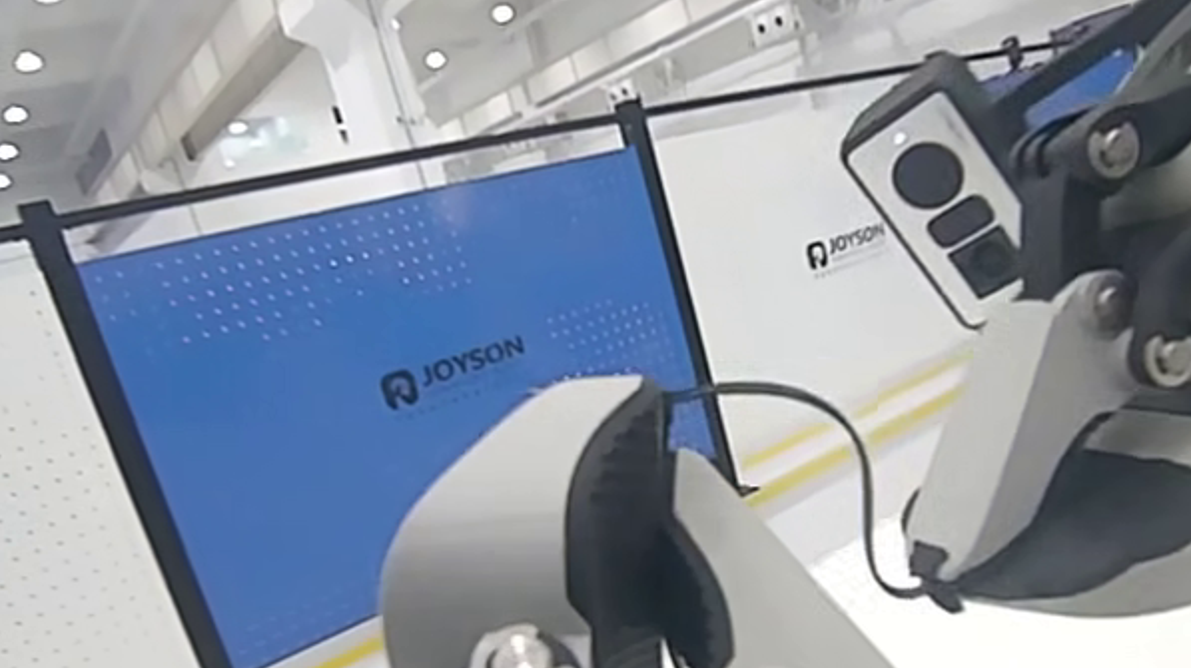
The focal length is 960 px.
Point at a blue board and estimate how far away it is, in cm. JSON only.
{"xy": [308, 369], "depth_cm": 209.4}
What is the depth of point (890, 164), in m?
0.245
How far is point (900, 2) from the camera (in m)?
5.477
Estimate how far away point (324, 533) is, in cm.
213.0
